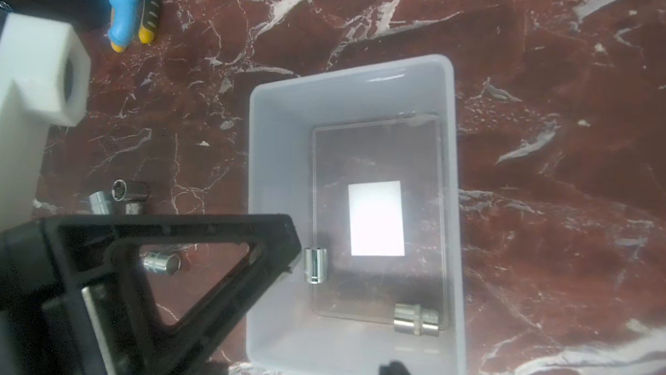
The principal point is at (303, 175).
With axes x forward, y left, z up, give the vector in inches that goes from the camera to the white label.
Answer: (9.7, -2.0, -0.9)
